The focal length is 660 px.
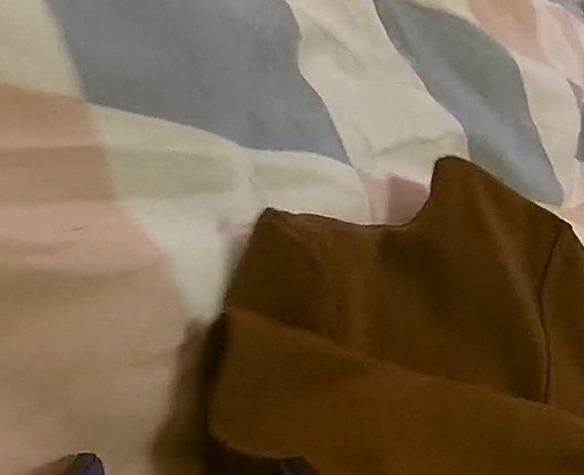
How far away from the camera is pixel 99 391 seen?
0.494ft

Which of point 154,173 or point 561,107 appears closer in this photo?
point 154,173

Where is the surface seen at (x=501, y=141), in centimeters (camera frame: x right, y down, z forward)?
(13.9, -6.5, 41.7)

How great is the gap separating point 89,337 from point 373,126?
0.188 metres

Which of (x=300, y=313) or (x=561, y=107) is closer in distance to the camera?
(x=300, y=313)

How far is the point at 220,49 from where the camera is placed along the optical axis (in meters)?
0.216

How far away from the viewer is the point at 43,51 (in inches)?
6.14

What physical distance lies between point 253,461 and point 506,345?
181mm

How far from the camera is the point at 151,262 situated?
17.5 cm

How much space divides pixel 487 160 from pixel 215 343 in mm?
260

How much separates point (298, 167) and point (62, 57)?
4.12 inches

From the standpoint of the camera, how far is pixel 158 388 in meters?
0.166

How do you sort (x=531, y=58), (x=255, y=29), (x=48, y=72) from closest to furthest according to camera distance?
(x=48, y=72), (x=255, y=29), (x=531, y=58)

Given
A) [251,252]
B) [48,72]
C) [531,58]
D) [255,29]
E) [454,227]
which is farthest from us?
[531,58]

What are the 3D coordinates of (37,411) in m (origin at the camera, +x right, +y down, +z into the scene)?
(-0.056, 0.039, 0.134)

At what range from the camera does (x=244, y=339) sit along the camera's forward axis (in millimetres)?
178

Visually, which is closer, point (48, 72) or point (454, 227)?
point (48, 72)

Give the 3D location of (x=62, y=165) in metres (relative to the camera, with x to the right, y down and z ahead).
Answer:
(-0.057, -0.019, 0.157)

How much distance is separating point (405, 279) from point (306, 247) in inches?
2.94

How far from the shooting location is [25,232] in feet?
0.475

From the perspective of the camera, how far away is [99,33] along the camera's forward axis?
173 mm

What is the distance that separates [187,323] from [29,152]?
6.5 cm

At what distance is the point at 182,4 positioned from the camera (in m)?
0.205
